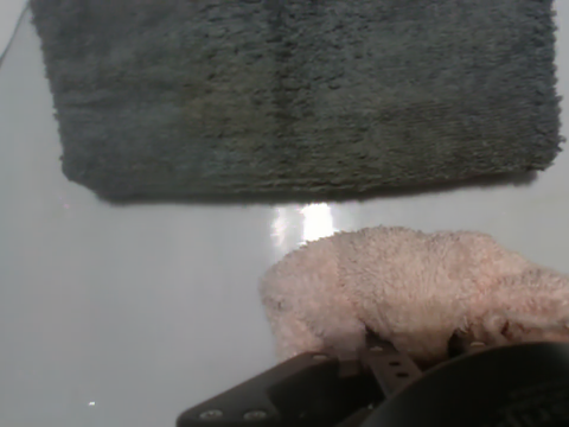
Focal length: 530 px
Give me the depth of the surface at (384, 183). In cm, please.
Approximately 20.9 cm.

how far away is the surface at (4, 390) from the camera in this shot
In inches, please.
About 9.1 in.

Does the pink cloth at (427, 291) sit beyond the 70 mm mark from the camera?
yes

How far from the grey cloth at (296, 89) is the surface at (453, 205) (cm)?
roughly 8.7 cm

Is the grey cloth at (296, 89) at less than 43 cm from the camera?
yes

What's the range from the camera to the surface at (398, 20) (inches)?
It's roughly 7.7 in from the lens.

